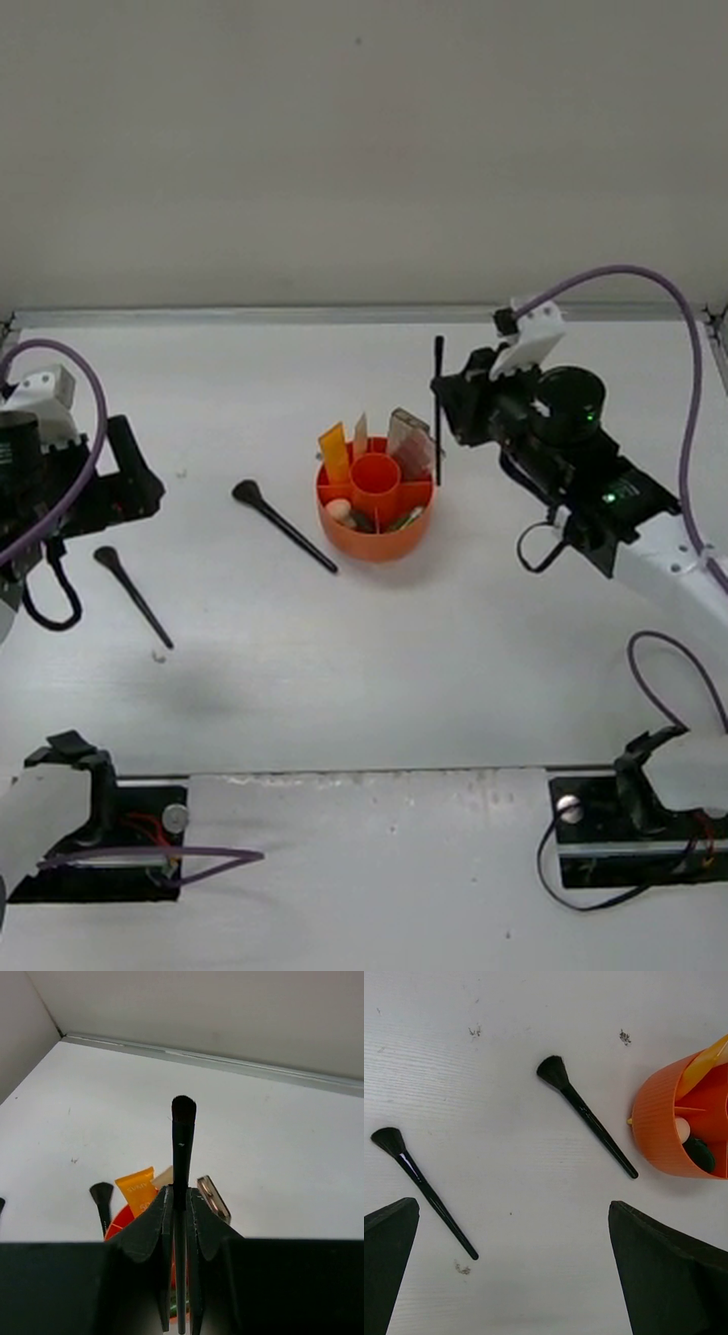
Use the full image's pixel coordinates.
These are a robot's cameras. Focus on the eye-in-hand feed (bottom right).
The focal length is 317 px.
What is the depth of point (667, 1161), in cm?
35.8
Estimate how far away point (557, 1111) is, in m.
0.386
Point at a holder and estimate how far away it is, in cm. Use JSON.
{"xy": [655, 1132], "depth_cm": 35.1}
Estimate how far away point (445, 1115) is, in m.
0.350
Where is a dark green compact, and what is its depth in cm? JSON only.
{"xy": [700, 1155], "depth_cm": 34.7}
